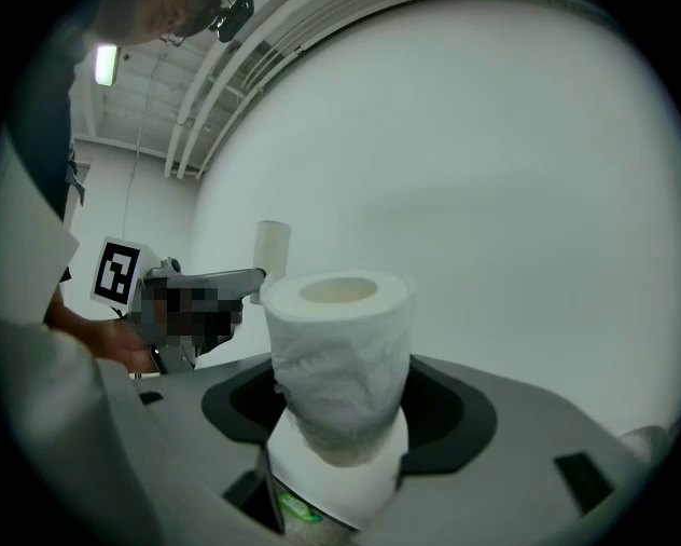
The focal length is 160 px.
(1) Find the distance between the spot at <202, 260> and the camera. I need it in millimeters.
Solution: Roughly 1059 mm.
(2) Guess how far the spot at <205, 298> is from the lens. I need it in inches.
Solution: Somewhere near 5.8 in.
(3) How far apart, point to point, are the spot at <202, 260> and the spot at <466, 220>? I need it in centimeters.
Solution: Best guess: 153.1 cm.
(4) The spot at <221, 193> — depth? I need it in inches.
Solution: Depth: 35.6 in.
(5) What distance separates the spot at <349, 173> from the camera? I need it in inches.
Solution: About 12.7 in.
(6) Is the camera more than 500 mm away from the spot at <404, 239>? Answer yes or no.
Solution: No.
